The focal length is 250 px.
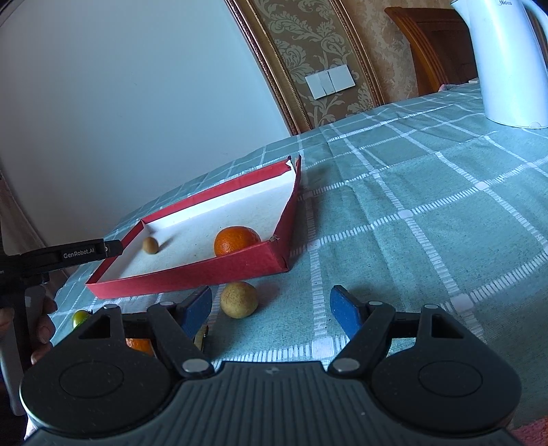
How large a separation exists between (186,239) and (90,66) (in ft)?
3.038

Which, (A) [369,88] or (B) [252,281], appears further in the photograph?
(A) [369,88]

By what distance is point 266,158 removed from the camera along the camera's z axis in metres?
0.556

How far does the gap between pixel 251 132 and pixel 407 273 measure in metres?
0.832

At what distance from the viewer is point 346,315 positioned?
10.7 centimetres

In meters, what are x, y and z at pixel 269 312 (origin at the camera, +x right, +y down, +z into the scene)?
(-0.001, 0.061, 0.182)

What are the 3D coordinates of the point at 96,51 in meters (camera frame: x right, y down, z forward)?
(-0.679, -0.689, 0.634)

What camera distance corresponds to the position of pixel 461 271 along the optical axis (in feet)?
0.433

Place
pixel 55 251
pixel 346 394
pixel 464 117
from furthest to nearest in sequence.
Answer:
pixel 464 117
pixel 55 251
pixel 346 394

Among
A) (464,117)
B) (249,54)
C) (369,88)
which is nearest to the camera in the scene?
(464,117)

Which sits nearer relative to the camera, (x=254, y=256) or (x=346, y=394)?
(x=346, y=394)

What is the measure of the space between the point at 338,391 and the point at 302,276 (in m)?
0.154

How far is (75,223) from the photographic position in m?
0.892

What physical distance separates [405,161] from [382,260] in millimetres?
173

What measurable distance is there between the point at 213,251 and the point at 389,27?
3.741 ft

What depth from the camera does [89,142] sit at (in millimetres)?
785

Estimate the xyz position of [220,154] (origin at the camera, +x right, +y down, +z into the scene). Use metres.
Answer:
(-0.185, -0.272, 0.896)

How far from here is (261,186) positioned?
0.372 meters

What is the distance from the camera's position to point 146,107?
777mm

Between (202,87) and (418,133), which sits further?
(202,87)

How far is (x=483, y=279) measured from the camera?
118mm

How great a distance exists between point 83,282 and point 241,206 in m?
0.397

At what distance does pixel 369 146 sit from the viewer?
370mm
